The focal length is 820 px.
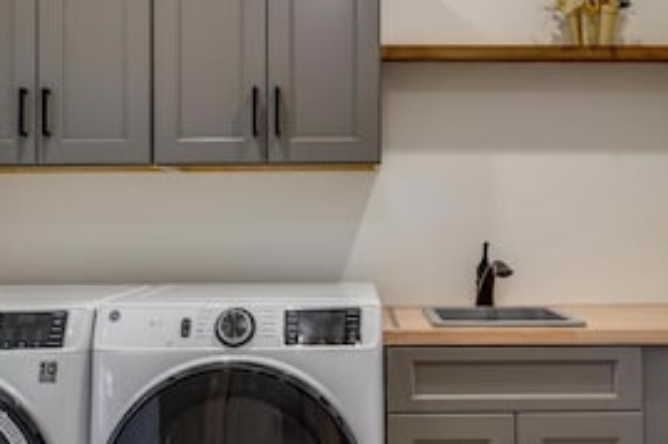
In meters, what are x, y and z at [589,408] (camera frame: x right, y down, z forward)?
(0.69, 0.50, 2.16)

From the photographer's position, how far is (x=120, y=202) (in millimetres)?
2806

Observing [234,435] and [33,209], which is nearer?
[234,435]

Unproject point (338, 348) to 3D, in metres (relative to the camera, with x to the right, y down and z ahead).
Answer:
(0.01, 0.31, 1.97)

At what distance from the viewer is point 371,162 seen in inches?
95.7

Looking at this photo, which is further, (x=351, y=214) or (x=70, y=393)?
(x=351, y=214)

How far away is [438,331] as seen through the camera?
217 centimetres

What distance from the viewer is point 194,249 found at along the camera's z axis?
9.16 feet

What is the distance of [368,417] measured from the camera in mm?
1959

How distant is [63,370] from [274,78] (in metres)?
1.02

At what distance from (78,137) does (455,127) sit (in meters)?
1.22

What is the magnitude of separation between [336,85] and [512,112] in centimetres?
70

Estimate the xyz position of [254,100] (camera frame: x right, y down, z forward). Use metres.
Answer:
(-0.23, -0.36, 2.44)

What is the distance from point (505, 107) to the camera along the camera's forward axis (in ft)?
9.13

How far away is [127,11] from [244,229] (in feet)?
2.60

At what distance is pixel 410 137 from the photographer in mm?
2791

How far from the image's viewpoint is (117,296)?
2241mm

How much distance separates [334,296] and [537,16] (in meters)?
1.31

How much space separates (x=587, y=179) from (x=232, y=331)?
4.70 feet

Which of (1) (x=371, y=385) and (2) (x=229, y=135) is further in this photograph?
(2) (x=229, y=135)

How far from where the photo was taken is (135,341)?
1.98 metres
